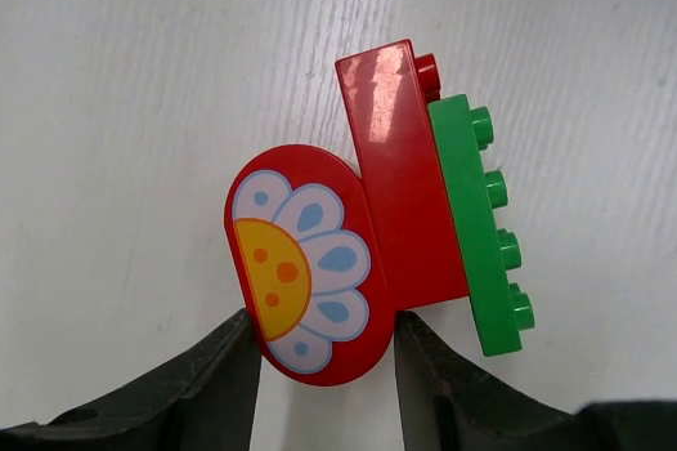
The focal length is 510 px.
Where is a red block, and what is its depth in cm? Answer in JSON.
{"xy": [386, 84], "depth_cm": 12.3}
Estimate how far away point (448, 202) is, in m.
0.123
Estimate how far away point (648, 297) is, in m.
0.173
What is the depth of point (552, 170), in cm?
17.3
